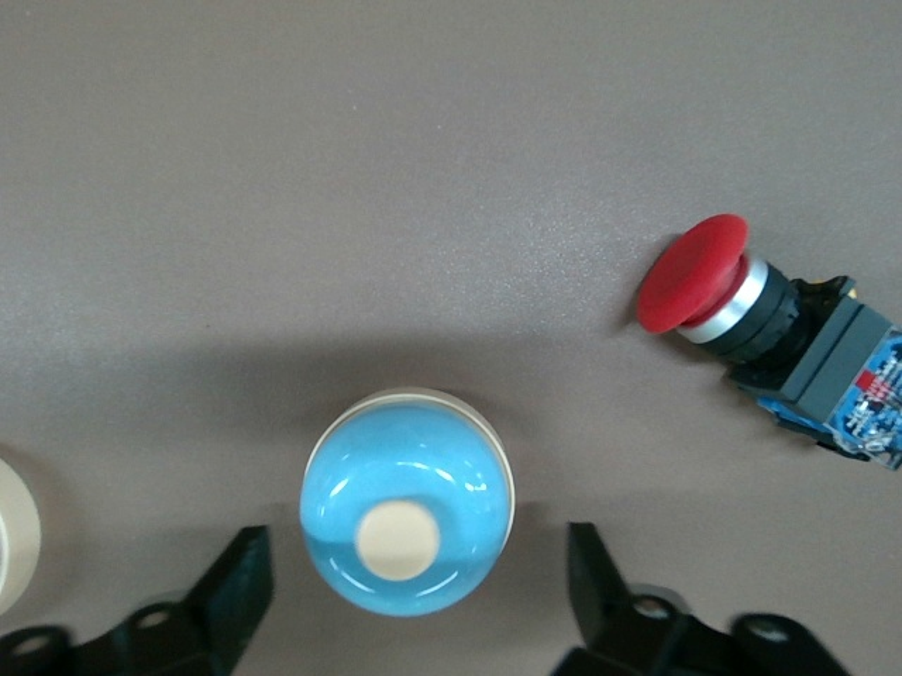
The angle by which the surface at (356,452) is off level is 46 degrees.
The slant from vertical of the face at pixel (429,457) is 49 degrees.
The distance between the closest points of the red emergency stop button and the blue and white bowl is 5.0 cm.
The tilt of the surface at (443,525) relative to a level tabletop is 12 degrees.
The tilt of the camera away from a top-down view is 2 degrees.
